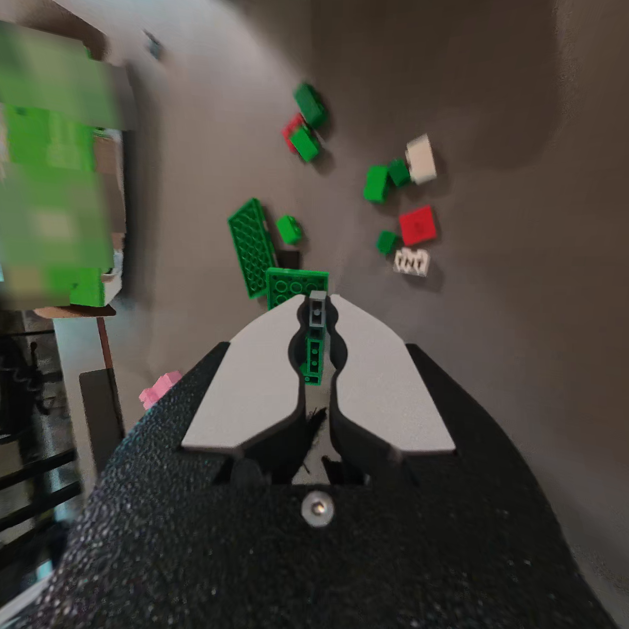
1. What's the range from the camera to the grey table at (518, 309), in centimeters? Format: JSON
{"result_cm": 12.8}
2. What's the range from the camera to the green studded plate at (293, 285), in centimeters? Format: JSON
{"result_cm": 14.7}
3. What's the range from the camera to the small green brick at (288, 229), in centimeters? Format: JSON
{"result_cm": 18.1}
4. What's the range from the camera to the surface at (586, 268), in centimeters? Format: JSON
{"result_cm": 11.4}
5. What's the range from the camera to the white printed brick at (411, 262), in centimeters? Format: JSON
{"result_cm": 14.3}
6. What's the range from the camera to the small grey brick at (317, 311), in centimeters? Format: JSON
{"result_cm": 13.6}
